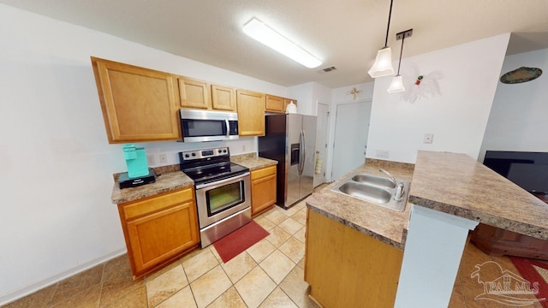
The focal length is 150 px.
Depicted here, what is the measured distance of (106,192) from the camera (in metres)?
1.67

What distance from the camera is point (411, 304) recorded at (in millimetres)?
667

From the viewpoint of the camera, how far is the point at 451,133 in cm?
183

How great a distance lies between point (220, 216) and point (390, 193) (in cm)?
192

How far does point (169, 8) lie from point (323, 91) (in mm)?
2787

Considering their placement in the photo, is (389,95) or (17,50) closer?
(17,50)

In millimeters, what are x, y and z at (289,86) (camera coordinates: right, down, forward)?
(349, -1481, 3387)

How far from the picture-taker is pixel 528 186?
1721mm

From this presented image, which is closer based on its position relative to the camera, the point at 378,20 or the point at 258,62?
the point at 378,20

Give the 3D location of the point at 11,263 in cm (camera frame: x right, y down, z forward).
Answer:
(-229, 96, 134)

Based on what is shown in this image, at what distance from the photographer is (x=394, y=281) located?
860 millimetres

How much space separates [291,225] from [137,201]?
1.87 meters

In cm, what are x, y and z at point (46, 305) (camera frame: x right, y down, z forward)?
(-196, 130, 133)

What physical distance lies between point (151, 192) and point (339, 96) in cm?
366

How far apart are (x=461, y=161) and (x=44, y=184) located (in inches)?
142

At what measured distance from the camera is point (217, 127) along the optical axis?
207cm

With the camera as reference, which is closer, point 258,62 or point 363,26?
point 363,26

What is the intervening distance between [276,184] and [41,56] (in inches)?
114

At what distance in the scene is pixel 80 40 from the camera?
1458 mm

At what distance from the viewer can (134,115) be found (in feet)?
4.98

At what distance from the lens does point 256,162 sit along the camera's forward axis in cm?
264
